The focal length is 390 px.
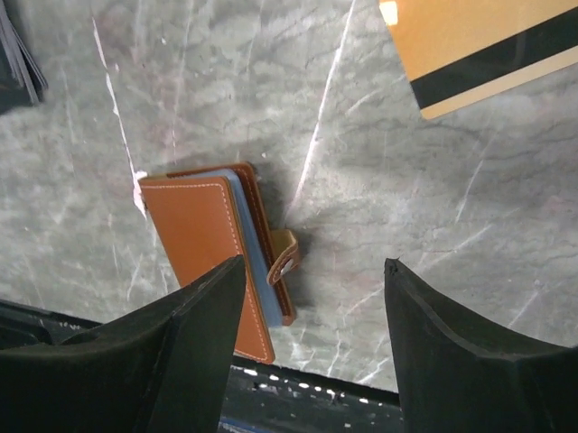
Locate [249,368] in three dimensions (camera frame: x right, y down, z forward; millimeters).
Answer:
(-27, 108, 283)

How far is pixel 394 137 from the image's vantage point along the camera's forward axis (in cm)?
17.4

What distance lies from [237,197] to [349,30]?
0.303 ft

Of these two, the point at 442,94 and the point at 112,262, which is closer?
the point at 442,94

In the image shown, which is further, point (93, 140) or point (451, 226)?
point (93, 140)

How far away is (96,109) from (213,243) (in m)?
0.111

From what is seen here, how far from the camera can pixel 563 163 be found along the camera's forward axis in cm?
14.8

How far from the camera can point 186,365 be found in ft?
0.297

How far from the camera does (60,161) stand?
0.273m

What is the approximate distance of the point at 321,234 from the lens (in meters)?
0.211

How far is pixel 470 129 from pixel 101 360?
6.10 inches

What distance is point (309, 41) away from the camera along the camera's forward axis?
0.565 feet

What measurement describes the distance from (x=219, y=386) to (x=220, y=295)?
0.026 meters

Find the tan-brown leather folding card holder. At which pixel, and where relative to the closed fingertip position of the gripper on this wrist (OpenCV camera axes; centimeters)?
(199, 234), offset (-5.6, -0.8, 6.5)

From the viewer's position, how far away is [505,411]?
0.050 meters

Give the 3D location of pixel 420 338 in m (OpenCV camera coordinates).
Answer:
(0.029, 0.027, 0.083)

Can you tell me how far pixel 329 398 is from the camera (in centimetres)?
26.1

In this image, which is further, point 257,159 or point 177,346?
point 257,159
